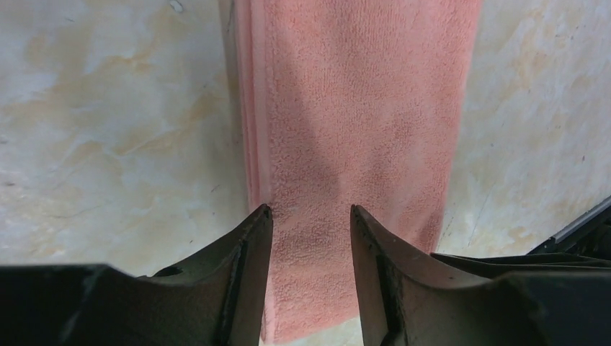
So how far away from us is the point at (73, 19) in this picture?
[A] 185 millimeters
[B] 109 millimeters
[B]
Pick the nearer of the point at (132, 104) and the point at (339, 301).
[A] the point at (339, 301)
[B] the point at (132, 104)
[B]
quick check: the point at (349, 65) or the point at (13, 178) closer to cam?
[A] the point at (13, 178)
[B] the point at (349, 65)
[A]
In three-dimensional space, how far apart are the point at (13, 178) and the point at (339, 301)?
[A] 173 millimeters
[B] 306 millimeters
[A]
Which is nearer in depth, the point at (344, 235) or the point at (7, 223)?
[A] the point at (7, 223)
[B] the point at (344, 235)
[A]
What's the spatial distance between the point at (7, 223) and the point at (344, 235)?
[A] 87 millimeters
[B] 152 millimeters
[B]
